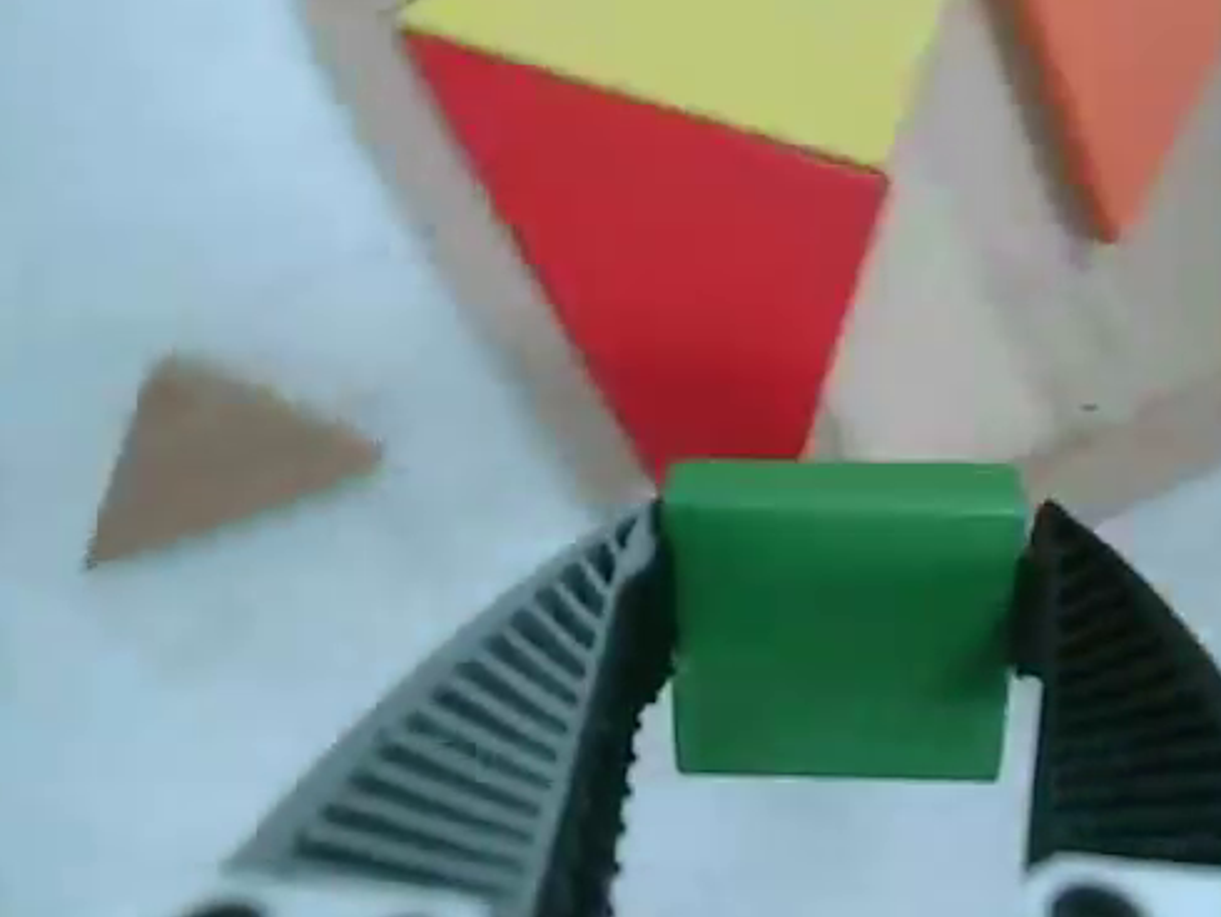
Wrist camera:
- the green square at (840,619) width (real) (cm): 3.6
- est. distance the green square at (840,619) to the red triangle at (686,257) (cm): 5.8
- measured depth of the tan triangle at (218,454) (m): 0.167
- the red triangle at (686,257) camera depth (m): 0.155
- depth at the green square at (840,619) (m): 0.120
